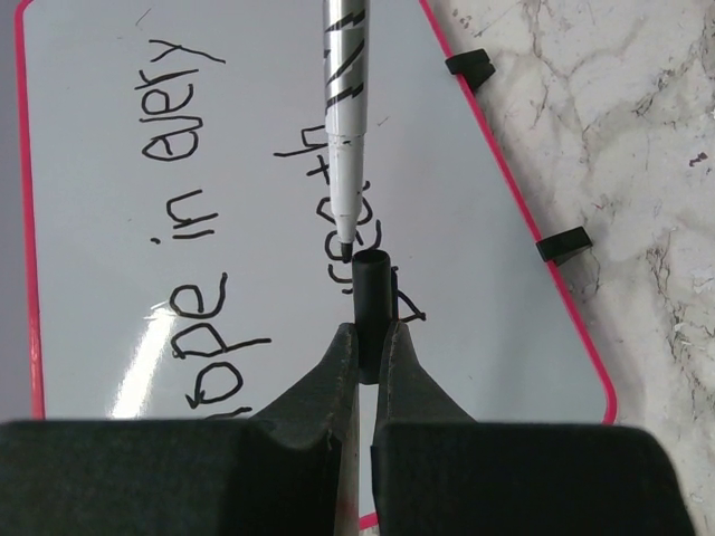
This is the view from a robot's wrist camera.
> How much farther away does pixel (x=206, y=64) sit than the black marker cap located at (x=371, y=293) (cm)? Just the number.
22.0
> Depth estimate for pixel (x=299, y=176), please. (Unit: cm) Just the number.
31.6
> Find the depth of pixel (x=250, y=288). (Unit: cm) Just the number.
28.6
